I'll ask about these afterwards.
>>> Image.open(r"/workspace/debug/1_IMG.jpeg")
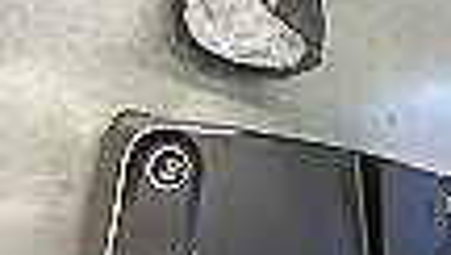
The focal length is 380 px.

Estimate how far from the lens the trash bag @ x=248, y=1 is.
Its depth is about 635 mm.
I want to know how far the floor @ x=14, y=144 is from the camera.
It's about 712 mm away.
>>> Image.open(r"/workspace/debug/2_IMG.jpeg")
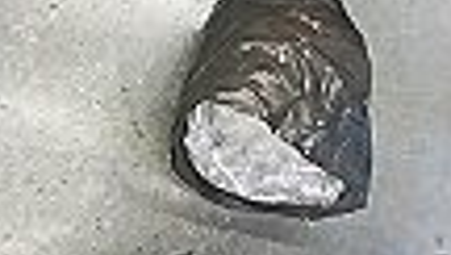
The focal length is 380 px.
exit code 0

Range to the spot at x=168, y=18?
Close to 642 mm.
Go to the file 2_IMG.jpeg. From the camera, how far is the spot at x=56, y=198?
It's 572 mm away.
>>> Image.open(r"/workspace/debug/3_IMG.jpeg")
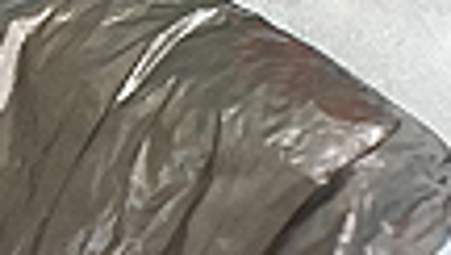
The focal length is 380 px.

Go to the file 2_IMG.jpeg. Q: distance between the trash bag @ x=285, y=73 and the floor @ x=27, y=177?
Approximately 394 mm.
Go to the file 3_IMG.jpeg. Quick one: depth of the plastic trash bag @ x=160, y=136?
I'd say 126 mm.
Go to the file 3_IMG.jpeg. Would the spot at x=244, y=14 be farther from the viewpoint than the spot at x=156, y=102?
yes
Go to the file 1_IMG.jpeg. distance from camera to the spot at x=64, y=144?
735 mm, roughly.
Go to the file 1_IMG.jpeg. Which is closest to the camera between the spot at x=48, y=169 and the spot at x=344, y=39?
Pretty sure it's the spot at x=48, y=169.
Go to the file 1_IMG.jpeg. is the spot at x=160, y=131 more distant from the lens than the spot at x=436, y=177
no
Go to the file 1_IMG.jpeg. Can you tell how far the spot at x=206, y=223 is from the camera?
About 506 mm from the camera.
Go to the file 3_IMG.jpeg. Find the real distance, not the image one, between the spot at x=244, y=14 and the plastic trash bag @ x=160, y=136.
Around 69 mm.
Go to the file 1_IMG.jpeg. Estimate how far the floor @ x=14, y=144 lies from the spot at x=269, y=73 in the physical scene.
It comes to 493 mm.
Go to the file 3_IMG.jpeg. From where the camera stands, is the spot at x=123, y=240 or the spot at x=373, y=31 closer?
That would be the spot at x=123, y=240.
